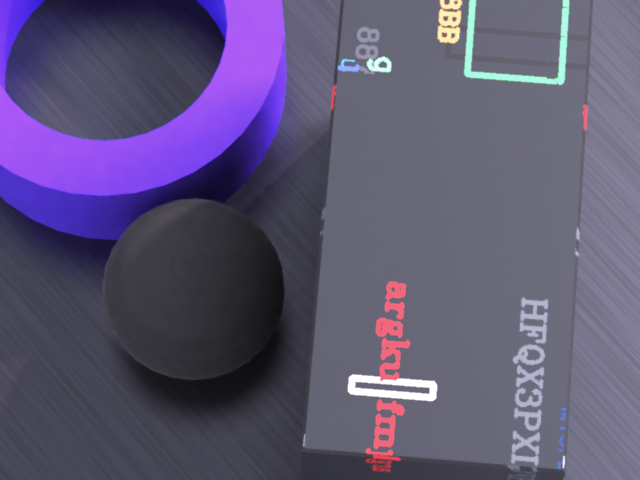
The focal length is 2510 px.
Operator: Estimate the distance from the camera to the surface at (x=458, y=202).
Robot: ~61.3 centimeters
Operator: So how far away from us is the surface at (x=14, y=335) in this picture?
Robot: ~81.0 centimeters
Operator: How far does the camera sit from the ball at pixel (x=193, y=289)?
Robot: ~75.7 centimeters
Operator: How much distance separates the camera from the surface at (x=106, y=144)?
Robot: ~77.8 centimeters
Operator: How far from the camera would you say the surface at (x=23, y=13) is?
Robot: ~83.5 centimeters
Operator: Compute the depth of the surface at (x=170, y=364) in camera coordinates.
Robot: ~76.9 centimeters
